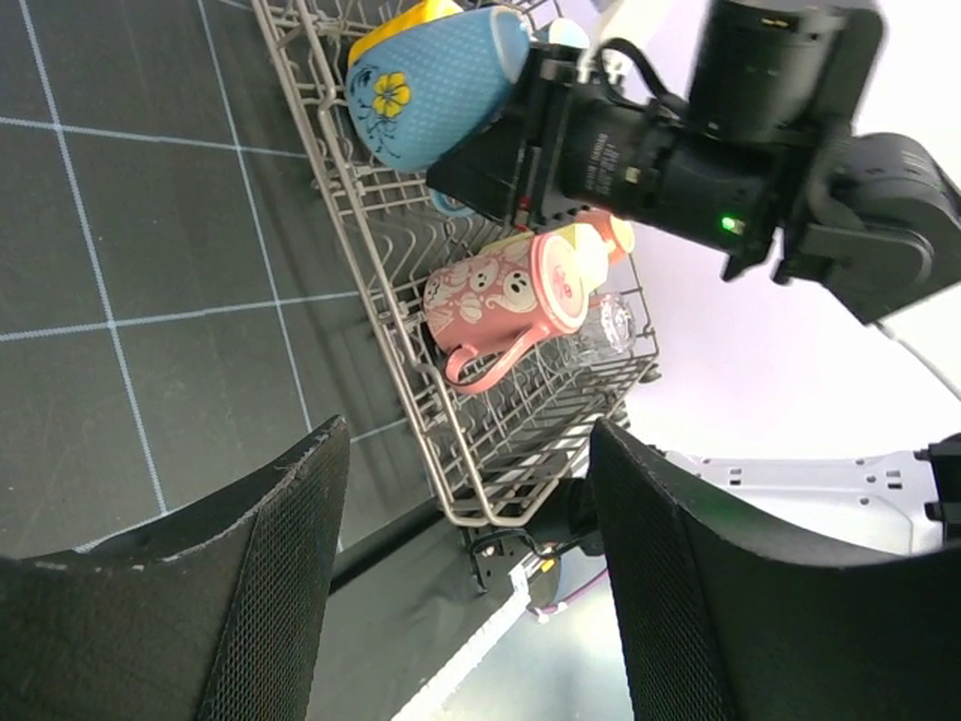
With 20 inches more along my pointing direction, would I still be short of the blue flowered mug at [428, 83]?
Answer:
No.
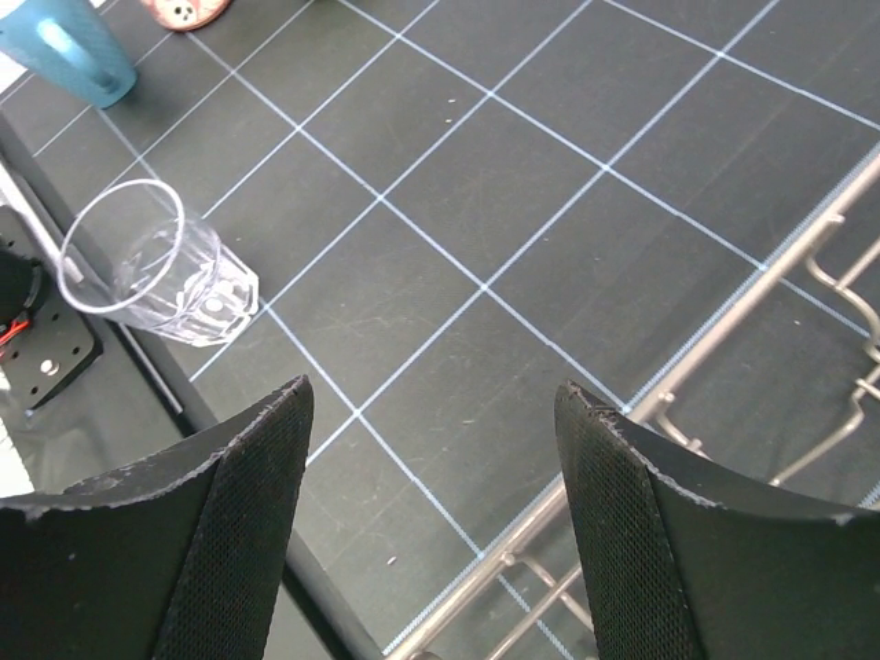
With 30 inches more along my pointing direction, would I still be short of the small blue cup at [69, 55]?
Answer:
No.
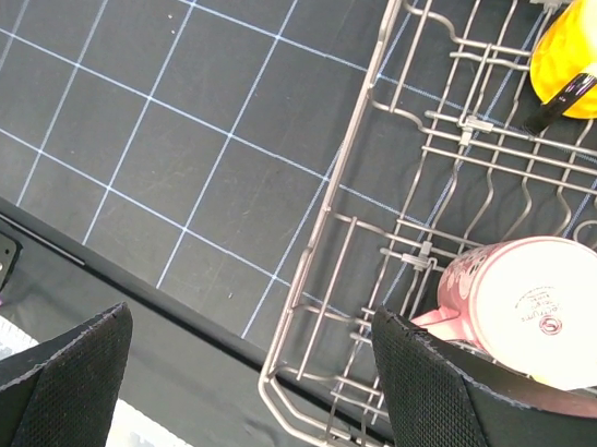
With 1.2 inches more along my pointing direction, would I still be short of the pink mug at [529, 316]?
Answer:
Yes.
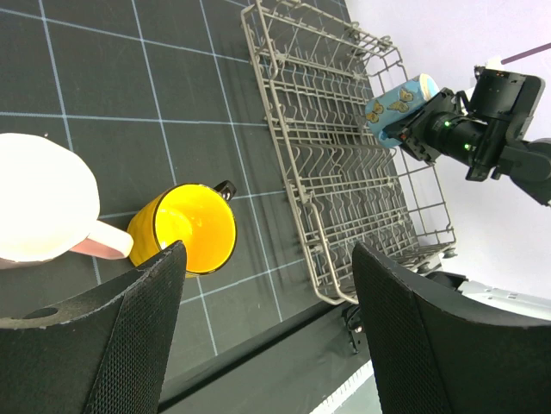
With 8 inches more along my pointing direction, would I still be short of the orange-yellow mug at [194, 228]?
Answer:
No.
